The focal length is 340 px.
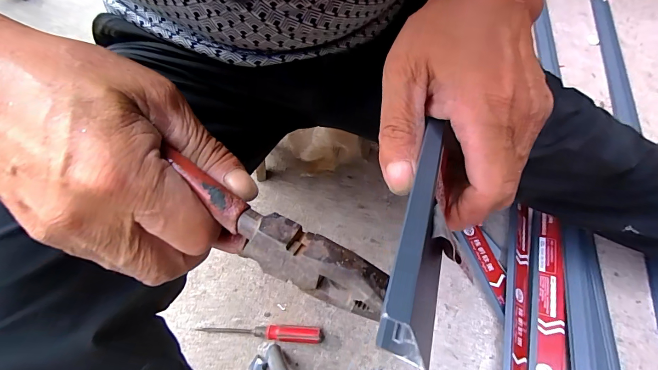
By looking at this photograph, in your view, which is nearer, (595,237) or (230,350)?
(230,350)

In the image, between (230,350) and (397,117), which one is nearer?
(397,117)

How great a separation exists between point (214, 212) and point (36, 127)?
2.97 inches

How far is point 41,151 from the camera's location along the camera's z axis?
0.430 ft

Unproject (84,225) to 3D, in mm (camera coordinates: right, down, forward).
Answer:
(-102, 17, 141)

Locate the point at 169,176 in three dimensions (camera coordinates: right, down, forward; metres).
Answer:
(-0.069, -0.004, 0.146)

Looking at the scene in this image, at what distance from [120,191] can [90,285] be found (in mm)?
155

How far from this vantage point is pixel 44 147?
5.16 inches

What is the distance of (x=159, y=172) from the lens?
14.3cm

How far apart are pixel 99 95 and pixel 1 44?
45 mm

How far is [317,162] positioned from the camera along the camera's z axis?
2.300 ft

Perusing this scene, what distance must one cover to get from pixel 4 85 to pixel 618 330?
0.805 meters

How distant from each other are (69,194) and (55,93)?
41 mm

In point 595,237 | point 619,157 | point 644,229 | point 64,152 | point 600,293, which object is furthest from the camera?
point 595,237

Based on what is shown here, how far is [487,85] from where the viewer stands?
0.168 metres

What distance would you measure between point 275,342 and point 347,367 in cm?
12.0

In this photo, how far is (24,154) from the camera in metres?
0.134

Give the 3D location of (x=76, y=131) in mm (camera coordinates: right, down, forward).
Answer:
(-98, -21, 131)

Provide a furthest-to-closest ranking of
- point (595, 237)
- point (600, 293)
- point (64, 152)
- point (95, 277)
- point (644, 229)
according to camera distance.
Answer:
point (595, 237), point (600, 293), point (644, 229), point (95, 277), point (64, 152)

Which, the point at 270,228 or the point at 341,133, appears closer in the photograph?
the point at 270,228

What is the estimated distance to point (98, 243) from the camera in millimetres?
148

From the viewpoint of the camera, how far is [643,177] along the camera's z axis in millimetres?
446

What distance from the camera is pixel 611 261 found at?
24.77 inches
